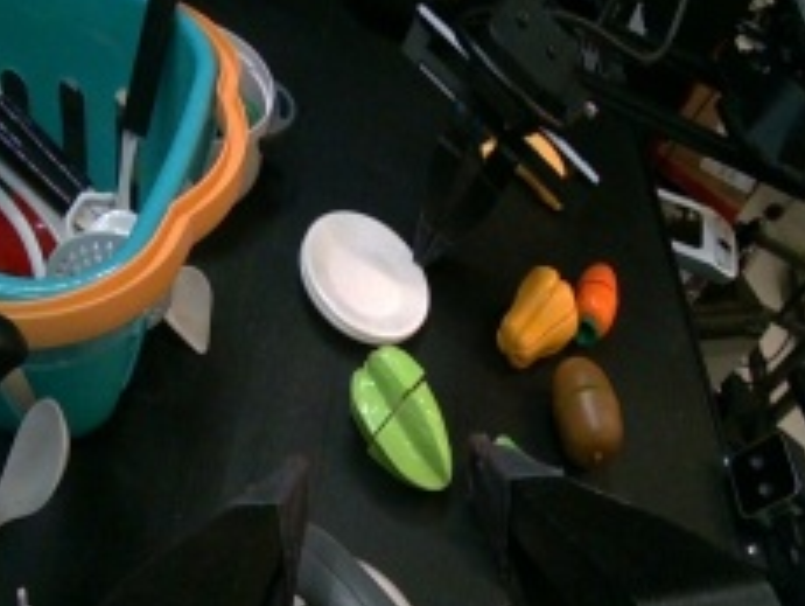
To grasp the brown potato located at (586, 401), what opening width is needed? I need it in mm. roughly 44 millimeters
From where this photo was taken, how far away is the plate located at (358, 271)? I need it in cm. roughly 42.5 centimeters
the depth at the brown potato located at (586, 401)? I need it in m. roughly 0.378 meters
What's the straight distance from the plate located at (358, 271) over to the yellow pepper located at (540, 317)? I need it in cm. roughly 13.9 centimeters
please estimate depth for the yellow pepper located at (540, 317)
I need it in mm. roughly 404 millimeters
